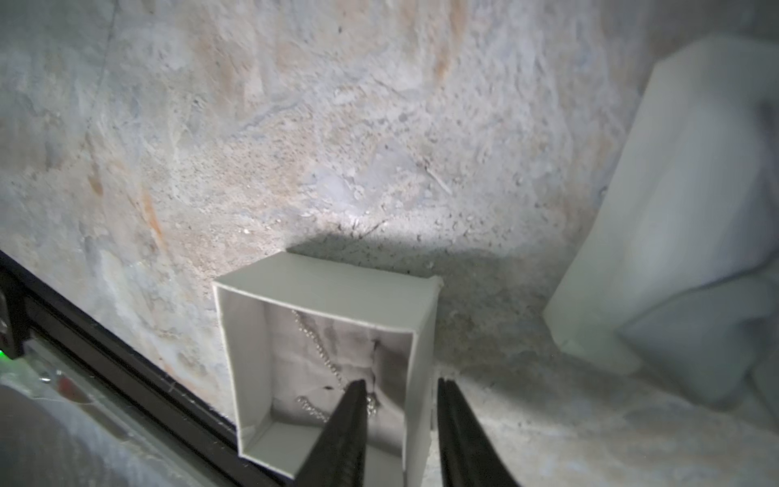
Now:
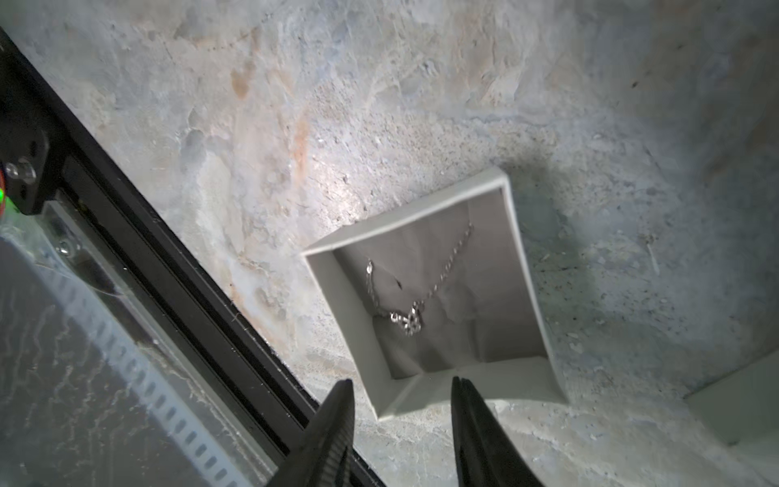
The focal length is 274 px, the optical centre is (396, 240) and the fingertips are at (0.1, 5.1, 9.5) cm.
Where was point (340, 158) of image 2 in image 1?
[179, 210]
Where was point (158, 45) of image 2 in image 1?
[40, 181]
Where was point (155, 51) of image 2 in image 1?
[41, 187]
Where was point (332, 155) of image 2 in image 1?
[173, 211]
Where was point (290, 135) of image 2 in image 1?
[141, 209]
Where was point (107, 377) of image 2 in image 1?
[115, 480]
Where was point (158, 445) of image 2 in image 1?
out of view
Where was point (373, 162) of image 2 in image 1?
[201, 202]
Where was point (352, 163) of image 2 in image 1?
[188, 210]
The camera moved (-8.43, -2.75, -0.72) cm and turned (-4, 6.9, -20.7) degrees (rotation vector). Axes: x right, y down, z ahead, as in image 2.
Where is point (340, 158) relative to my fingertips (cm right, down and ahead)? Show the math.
Match in image 1: (179, 210)
Lens distortion: small
Corrected for the turn = (179, 210) rotated by (4, -6.9, 20.7) degrees = (147, 95)
Shift in x = 147 - 340 = -193 px
Pixels from centre = 147 - 396 = -249 px
Depth = (focal length * move right - pixels from centre * move ahead) / shift = (274 * (-8.43) - (-249) * (-0.72)) / (-193) = (-2309.82 - 179.28) / (-193) = -2489.1 / (-193) = 12.9 cm
Right of the camera: about -2.6 cm
Down from the camera: about -3.6 cm
From the fingertips = (right, down, depth) - fingertips = (-2.6, -3.6, 12.9) - (0.1, 5.1, 9.5) = (-2.7, -8.7, 3.4) cm
Between the fingers? no
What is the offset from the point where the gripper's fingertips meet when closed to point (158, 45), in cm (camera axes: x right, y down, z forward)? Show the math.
Match in image 1: (40, 181)
Lens distortion: small
Corrected for the turn = (40, 181) rotated by (4, -6.9, 20.7) degrees = (-21, -11)
Shift in x = -21 - 158 = -179 px
Pixels from centre = -21 - 396 = -417 px
Depth = (focal length * move right - pixels from centre * move ahead) / shift = (274 * (-8.43) - (-417) * (-0.72)) / (-179) = (-2309.82 - 300.24) / (-179) = -2610.06 / (-179) = 14.6 cm
Right of the camera: about -12.8 cm
Down from the camera: about -9.8 cm
From the fingertips = (right, down, depth) - fingertips = (-12.8, -9.8, 14.6) - (0.1, 5.1, 9.5) = (-12.9, -14.9, 5.1) cm
Between the fingers? no
